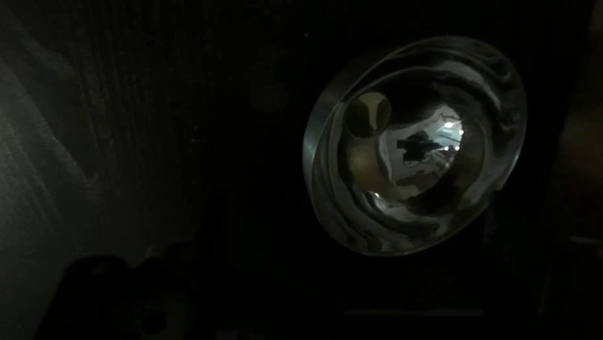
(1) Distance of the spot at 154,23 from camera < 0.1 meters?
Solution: nope
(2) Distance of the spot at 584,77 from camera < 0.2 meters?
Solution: nope
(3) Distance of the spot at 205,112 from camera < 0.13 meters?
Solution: nope
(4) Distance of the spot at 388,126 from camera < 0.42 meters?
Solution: yep
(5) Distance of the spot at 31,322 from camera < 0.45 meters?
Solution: yep
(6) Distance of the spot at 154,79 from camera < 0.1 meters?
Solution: nope
